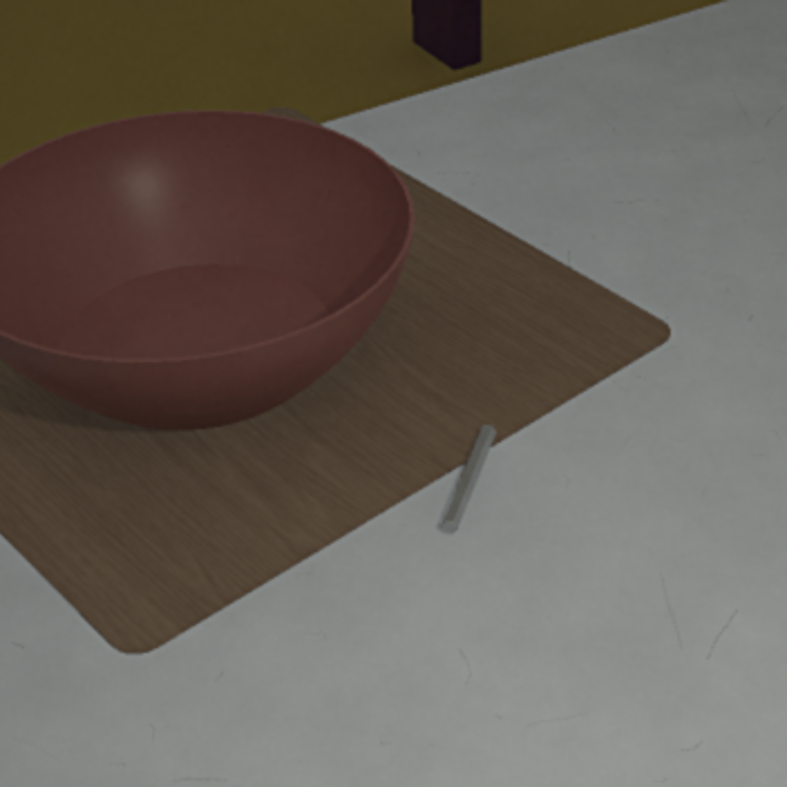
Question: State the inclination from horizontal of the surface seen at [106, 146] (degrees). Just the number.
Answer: 74

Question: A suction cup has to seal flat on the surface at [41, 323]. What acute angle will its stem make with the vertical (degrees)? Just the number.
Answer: 49

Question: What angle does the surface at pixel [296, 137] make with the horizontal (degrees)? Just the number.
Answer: 77

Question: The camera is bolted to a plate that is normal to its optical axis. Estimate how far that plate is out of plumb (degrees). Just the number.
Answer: 38

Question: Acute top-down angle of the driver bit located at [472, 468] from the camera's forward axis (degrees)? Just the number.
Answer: 19

